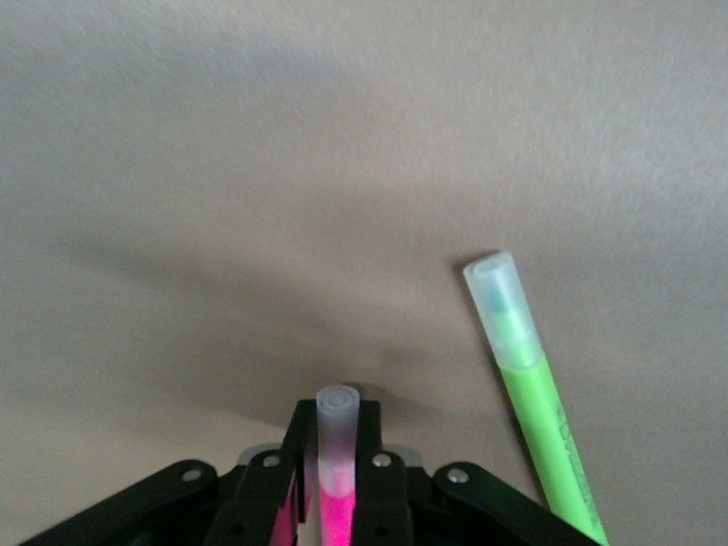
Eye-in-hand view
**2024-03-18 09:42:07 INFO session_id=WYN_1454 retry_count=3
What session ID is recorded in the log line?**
The session ID is WYN_1454.

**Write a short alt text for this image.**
Black gripper jaws holding a pink capped pen beside a green one on a plain surface.

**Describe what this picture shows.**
A black gripper holds a bright pink pen with a translucent cap, while a lime green pen with a similar cap lies to the right on a plain greyish-beige surface.

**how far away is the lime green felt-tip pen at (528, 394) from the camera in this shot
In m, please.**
0.154

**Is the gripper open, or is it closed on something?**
The gripper is closed on something held between its jaws.

